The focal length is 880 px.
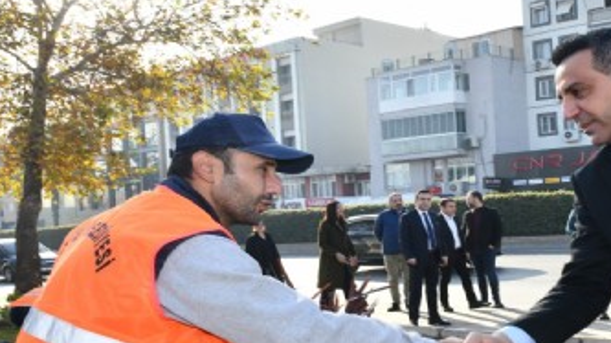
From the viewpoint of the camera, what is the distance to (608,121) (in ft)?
9.31

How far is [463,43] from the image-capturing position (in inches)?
2291

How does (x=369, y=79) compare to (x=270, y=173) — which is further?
(x=369, y=79)

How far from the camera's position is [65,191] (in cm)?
1655

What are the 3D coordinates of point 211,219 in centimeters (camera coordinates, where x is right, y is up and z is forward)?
(-24, -13, 231)

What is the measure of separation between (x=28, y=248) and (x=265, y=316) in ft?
46.8

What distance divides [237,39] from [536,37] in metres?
43.0

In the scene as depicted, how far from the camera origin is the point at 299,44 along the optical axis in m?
62.9

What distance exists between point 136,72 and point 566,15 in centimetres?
4320

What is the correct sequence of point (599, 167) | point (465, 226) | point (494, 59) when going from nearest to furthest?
1. point (599, 167)
2. point (465, 226)
3. point (494, 59)

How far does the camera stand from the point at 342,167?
6419cm

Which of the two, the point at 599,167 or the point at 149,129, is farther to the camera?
the point at 149,129

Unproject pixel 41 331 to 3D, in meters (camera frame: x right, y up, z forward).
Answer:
(-0.66, -0.40, 2.25)

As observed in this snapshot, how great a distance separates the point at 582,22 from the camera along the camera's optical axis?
172 feet

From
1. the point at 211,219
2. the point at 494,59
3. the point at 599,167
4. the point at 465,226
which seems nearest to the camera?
the point at 211,219

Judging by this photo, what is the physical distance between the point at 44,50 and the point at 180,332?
13006mm

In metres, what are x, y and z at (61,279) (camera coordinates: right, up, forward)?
(-0.62, -0.28, 2.29)

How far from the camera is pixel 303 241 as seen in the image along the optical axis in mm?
38912

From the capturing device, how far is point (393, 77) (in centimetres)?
5710

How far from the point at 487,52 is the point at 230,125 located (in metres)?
54.0

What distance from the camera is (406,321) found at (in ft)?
42.9

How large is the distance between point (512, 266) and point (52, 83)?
1220 cm

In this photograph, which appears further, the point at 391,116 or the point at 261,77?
the point at 391,116
